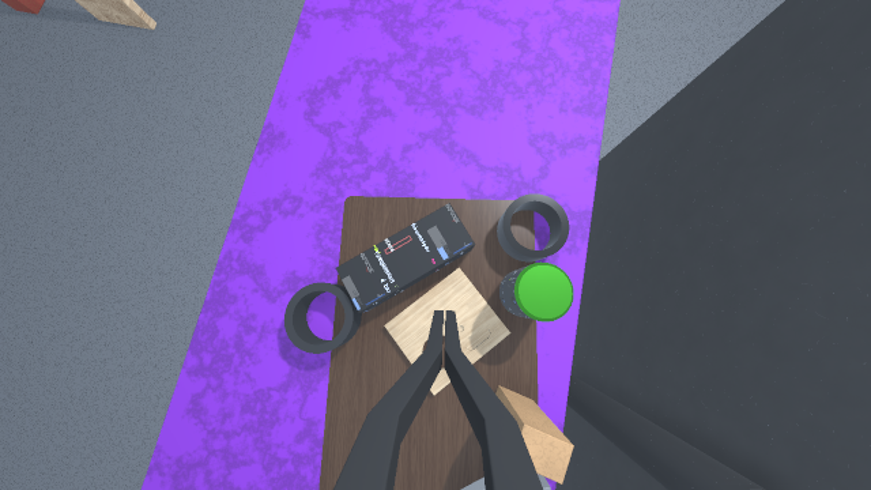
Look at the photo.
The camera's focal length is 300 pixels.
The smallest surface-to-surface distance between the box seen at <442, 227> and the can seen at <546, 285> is 6.8 centimeters.
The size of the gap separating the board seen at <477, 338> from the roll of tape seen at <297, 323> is 4.0 centimeters.
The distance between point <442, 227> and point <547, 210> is 17.1 centimeters.
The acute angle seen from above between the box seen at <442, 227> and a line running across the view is 30°.
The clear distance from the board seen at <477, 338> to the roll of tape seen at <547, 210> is 7.7 centimeters.
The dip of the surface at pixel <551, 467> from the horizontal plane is 0°.
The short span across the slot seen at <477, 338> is 1.9 centimeters.
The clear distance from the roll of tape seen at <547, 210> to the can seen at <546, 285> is 1.4 centimeters.
